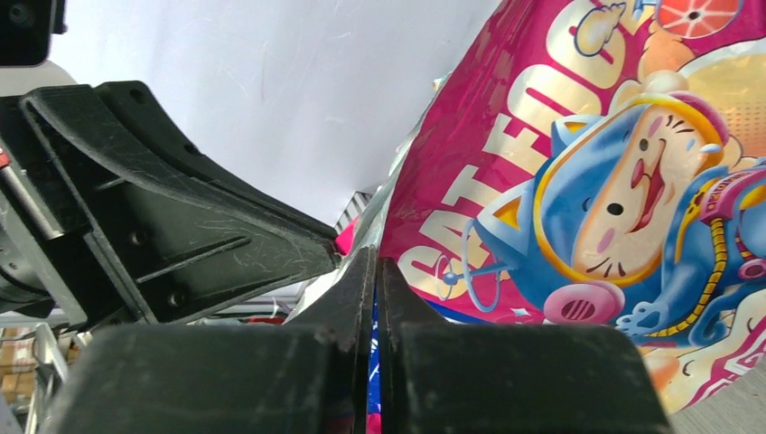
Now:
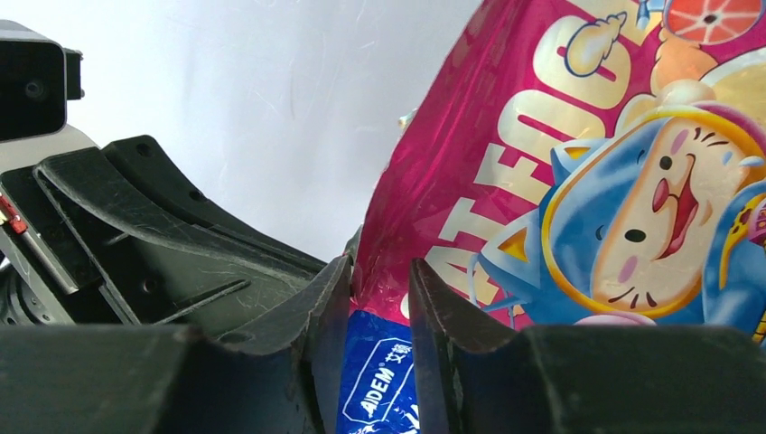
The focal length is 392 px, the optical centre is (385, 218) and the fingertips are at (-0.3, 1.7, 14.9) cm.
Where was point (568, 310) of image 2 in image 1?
[550, 278]
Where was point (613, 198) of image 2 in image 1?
[600, 173]
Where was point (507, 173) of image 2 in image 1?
[509, 143]
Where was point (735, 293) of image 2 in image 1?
[686, 267]
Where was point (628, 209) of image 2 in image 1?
[611, 184]
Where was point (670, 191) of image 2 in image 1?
[645, 170]
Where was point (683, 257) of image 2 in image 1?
[649, 232]
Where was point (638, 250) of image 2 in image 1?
[615, 223]
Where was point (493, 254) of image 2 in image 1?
[488, 220]
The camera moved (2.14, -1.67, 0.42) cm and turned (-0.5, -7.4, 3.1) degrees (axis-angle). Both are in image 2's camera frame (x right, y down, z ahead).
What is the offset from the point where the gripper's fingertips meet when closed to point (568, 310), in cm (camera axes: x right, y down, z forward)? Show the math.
Same point in image 1: (550, 278)
Lens distortion: small
With the camera's turn undone = (550, 278) rotated by (0.5, 7.4, -3.1) degrees = (616, 267)
Disparity in x = 616 - 568 = 48 px
Pixels from centre = 616 - 385 = 231 px
Depth = (focal length * move right - pixels from centre * move ahead) / disparity = (392 * 2.14 - 231 * 0.42) / 48 = (838.88 - 97.02) / 48 = 741.86 / 48 = 15.5 cm
Right of the camera = (x - centre x) * depth / focal length = (568 - 385) * 15.5 / 392 = 7.2 cm
Down from the camera = (y - centre y) * depth / focal length = (310 - 218) * 15.5 / 392 = 3.6 cm
Offset = (right, down, depth) - fingertips = (7.2, 3.6, 15.5) - (-0.3, 1.7, 14.9) = (7.5, 1.9, 0.6) cm
Between the fingers? no
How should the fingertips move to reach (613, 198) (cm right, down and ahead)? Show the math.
Same point in image 1: (600, 173)
Lens distortion: small
With the camera's turn undone = (600, 173) rotated by (0.5, 7.4, -3.1) degrees = (668, 152)
Disparity in x = 668 - 613 = 55 px
Pixels from centre = 668 - 385 = 283 px
Depth = (focal length * move right - pixels from centre * move ahead) / disparity = (392 * 2.14 - 283 * 0.42) / 55 = (838.88 - 118.86) / 55 = 720.02 / 55 = 13.1 cm
Right of the camera = (x - centre x) * depth / focal length = (613 - 385) * 13.1 / 392 = 7.6 cm
Down from the camera = (y - centre y) * depth / focal length = (198 - 218) * 13.1 / 392 = -0.7 cm
Offset = (right, down, depth) - fingertips = (7.6, -0.7, 13.1) - (-0.3, 1.7, 14.9) = (7.9, -2.4, -1.8) cm
Between the fingers? no
